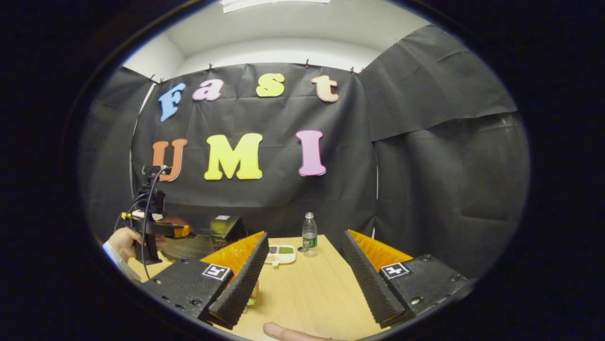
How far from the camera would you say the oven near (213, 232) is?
39.1 centimeters
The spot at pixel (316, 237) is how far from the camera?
56.7 centimeters
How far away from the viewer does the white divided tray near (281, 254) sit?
54.8 centimeters
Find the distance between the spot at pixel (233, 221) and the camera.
51.5 centimeters
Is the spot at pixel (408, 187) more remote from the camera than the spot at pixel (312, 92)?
No
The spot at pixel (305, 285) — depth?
35.5 centimeters
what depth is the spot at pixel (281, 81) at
94.2 centimeters
